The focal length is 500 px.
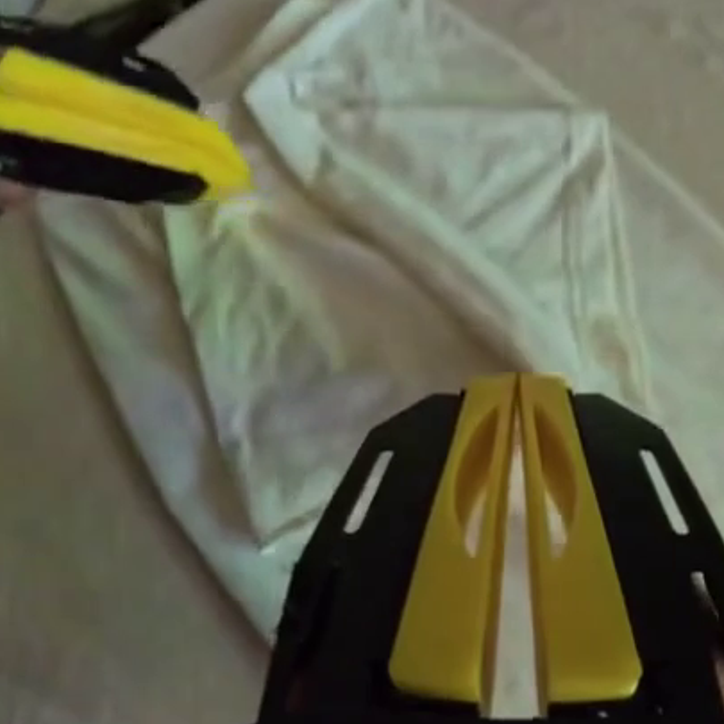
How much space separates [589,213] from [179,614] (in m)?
0.255

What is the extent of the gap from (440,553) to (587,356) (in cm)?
14.5

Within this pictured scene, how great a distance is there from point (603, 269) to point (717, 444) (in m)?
0.093

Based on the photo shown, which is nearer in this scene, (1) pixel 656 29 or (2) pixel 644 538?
(2) pixel 644 538

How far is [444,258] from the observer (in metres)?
0.217

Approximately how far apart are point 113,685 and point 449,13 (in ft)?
1.352

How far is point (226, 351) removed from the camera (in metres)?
0.223

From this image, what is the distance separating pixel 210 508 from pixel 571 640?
6.89 inches

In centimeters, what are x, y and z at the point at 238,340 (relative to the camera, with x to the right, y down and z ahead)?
(-5.5, -1.0, 22.4)

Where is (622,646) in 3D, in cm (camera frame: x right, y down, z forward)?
(3.2, 3.8, 5.3)

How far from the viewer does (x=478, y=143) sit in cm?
23.8

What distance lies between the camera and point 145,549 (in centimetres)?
20.8

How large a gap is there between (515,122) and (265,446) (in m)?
0.201

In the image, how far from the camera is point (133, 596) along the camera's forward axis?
203 millimetres

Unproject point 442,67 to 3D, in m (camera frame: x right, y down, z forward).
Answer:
(0.037, -0.171, 0.264)

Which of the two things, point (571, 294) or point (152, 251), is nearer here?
point (571, 294)

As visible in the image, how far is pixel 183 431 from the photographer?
21.8 centimetres

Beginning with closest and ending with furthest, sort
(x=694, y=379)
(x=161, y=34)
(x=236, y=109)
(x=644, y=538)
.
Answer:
(x=644, y=538) → (x=694, y=379) → (x=236, y=109) → (x=161, y=34)

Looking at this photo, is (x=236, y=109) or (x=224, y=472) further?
(x=236, y=109)

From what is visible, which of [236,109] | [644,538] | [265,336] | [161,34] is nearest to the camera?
[644,538]

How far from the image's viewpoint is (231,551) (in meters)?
0.196

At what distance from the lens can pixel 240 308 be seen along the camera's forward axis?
0.229 metres

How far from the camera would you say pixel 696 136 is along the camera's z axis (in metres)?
0.218
